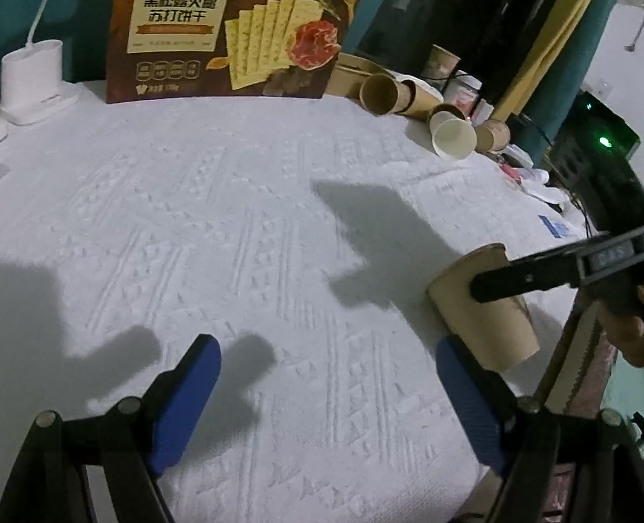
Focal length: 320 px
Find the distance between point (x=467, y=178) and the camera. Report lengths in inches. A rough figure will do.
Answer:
18
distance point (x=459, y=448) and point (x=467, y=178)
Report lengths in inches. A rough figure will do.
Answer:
16
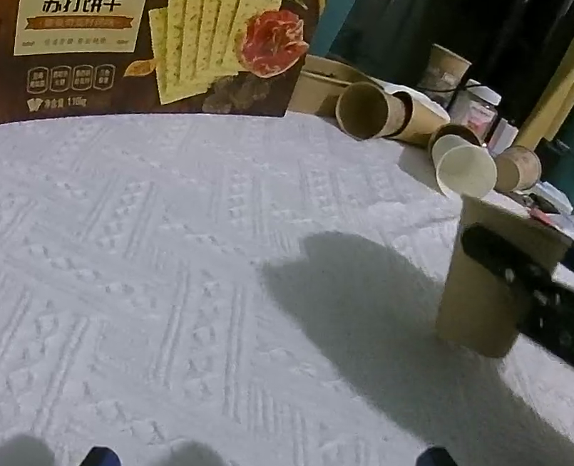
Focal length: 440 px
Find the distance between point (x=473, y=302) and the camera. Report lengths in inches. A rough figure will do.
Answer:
9
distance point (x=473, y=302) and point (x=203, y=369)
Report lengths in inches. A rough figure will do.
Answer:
6
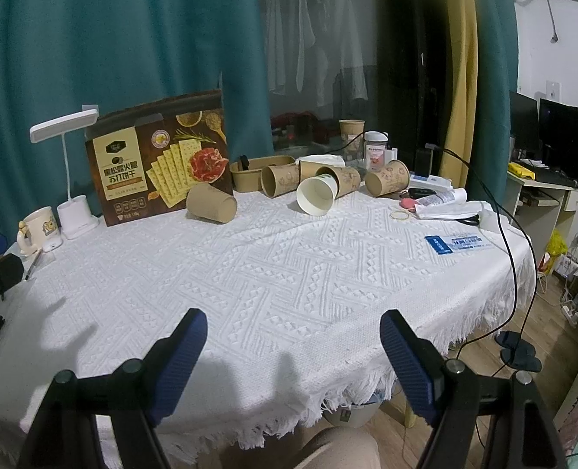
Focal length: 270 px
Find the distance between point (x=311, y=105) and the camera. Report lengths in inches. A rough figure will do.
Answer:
43
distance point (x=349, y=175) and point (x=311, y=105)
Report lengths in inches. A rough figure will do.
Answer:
28
